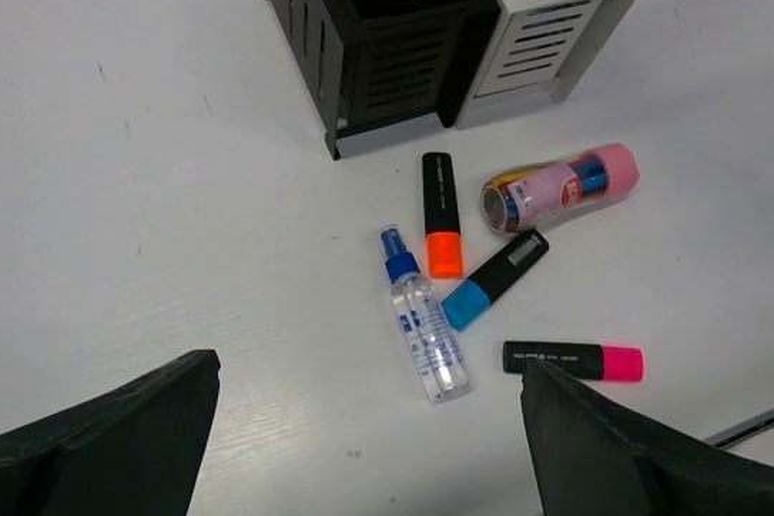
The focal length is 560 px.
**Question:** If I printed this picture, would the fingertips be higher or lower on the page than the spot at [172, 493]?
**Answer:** higher

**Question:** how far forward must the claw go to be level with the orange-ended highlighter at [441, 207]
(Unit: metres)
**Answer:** 0.249 m

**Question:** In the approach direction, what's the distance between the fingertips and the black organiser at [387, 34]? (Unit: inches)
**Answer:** 10.0 in

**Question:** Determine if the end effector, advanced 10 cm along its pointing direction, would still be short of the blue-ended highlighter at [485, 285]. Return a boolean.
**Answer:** true

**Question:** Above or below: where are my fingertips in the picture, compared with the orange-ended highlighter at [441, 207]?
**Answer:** below

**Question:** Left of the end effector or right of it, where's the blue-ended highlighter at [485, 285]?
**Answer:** right

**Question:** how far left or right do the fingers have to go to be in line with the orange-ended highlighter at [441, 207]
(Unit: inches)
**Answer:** right 1.7 in

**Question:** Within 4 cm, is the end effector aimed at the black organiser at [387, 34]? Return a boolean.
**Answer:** true

